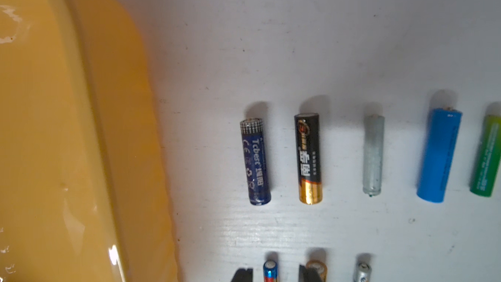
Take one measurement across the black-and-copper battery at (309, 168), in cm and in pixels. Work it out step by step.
Physical span ≈ 5.0 cm
Edges: (306, 113), (311, 204)
Apparent span = √((311 - 306)² + (204 - 113)²) = 91 px
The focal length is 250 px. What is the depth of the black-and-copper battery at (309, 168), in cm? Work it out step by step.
Distance from the camera = focal length × physical span / apparent span = 250 × 5.0 / 91 = 13.7 cm
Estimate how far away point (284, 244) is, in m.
0.165
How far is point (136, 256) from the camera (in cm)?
10.8
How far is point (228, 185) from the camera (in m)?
0.159
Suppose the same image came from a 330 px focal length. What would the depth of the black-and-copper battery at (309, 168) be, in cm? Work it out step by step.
Distance from the camera = focal length × physical span / apparent span = 330 × 5.0 / 91 = 18.1 cm
